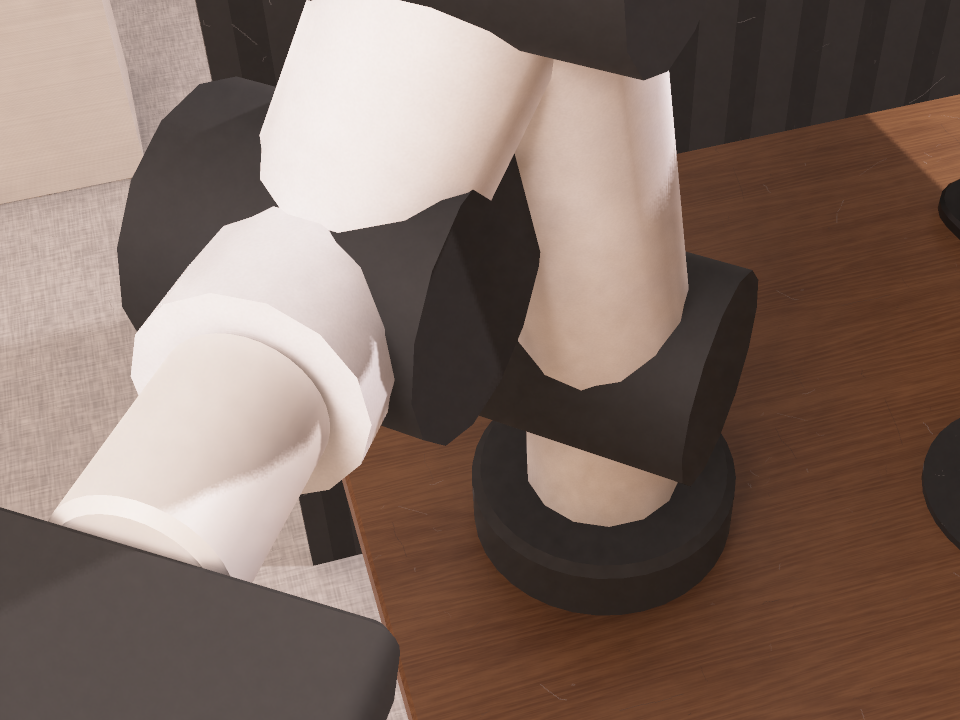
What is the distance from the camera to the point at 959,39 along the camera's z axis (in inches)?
47.91

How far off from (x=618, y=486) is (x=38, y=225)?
1.449 metres

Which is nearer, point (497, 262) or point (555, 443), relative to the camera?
point (497, 262)

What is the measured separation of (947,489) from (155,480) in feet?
1.449

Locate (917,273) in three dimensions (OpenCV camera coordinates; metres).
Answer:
(0.233, -0.046, 0.762)

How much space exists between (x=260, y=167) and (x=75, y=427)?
1294mm

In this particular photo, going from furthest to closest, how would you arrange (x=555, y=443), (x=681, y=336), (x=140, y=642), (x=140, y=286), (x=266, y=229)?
(x=555, y=443) > (x=681, y=336) > (x=140, y=286) > (x=266, y=229) > (x=140, y=642)

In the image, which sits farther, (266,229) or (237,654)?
(266,229)

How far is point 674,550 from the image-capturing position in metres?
0.600

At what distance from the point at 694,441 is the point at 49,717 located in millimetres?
319

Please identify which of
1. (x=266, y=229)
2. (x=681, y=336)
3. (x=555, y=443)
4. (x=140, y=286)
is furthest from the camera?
(x=555, y=443)

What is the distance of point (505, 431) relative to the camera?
25.57 inches

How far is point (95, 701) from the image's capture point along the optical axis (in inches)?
11.21

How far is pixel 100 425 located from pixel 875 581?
116.6cm

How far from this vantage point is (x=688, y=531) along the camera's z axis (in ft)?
1.990

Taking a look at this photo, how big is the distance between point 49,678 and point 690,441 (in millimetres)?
305

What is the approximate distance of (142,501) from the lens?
12.46 inches

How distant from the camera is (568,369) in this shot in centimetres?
52.9

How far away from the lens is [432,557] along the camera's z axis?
0.645 m

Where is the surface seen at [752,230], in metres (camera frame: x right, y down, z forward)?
(0.151, -0.072, 0.791)

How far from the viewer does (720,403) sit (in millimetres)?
578

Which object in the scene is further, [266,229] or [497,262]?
[497,262]

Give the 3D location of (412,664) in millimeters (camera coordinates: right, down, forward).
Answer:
(-29, 129, 607)
